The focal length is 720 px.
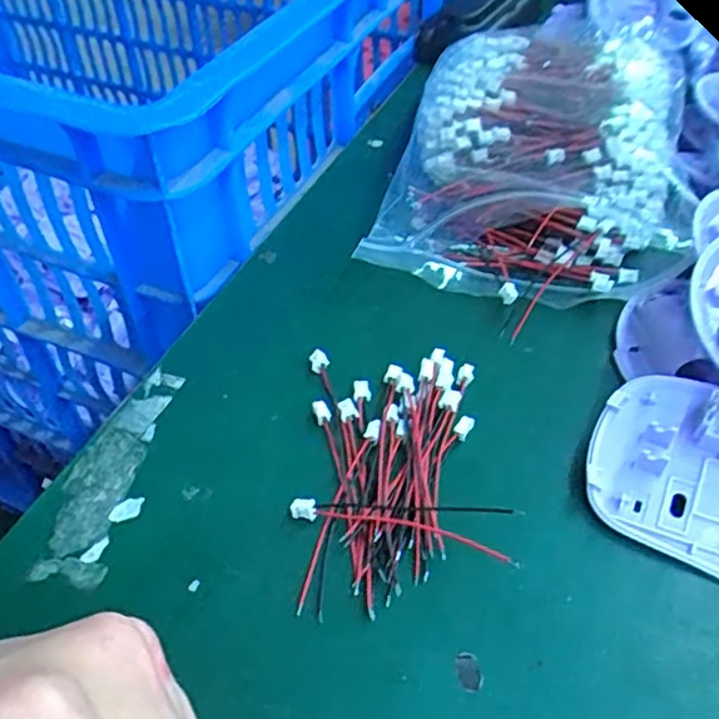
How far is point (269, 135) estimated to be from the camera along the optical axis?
0.34 meters

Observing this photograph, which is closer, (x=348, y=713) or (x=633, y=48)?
(x=348, y=713)

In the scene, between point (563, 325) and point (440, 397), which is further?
point (563, 325)

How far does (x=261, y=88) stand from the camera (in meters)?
0.31

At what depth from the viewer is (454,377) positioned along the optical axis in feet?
0.85

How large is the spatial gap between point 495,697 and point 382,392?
0.11 metres

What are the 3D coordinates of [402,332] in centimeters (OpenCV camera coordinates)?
(1.7, -1.0, 27.7)

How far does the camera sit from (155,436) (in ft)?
0.84

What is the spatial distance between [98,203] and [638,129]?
0.759ft

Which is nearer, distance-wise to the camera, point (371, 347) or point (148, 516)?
point (148, 516)

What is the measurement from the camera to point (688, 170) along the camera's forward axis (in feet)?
1.00

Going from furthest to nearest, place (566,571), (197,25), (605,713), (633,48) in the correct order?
(197,25), (633,48), (566,571), (605,713)

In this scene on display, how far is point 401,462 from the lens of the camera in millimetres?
236

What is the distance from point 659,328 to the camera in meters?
0.26

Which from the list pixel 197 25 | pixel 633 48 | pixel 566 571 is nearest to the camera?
pixel 566 571

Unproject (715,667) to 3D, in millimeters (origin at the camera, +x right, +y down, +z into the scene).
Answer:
(94, 81, 191)

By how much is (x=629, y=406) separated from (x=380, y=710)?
12.0cm

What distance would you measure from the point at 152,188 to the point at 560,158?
0.562 ft

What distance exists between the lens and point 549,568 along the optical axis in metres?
0.21

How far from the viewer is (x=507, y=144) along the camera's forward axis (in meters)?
0.32

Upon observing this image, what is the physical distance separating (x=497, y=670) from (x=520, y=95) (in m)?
0.25

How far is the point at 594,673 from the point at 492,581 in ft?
0.11

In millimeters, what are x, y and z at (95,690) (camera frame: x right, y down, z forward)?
(-48, 60, 131)
